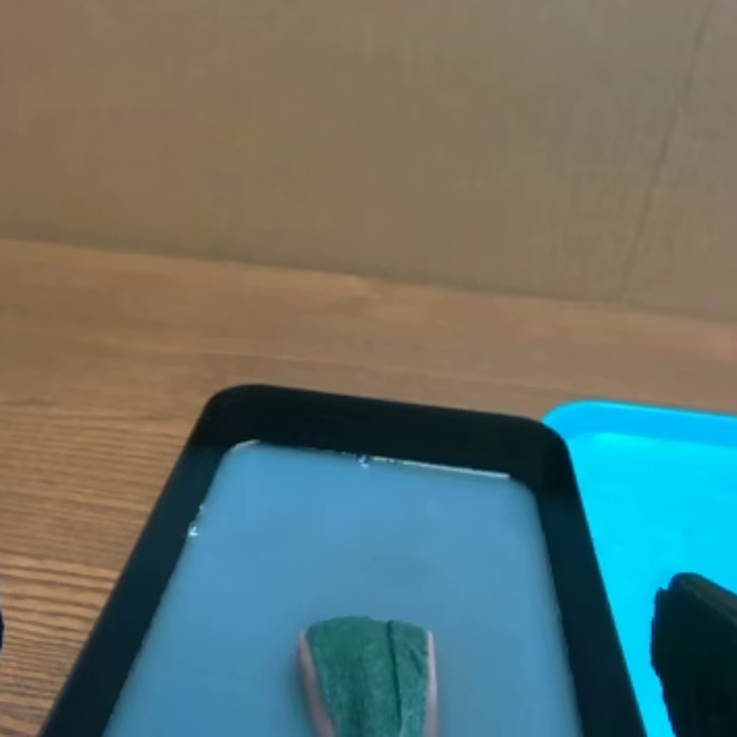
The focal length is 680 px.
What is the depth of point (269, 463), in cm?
37.2
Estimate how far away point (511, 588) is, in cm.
30.6
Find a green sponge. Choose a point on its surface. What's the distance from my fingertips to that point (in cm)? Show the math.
Where the fingertips would meet: pixel (323, 603), depth ~ 9.5 cm
Green sponge: pixel (365, 656), depth ~ 24.5 cm
Forward = object depth - fingertip depth = 24.5 - 9.5 = 15.0 cm
Right of the fingertips ~ 1.4 cm
Down from the fingertips ~ 7.2 cm
Distance = sqrt(forward**2 + right**2 + down**2) = sqrt(15.0**2 + 1.4**2 + 7.2**2) = 16.7 cm
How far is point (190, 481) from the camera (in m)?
0.328
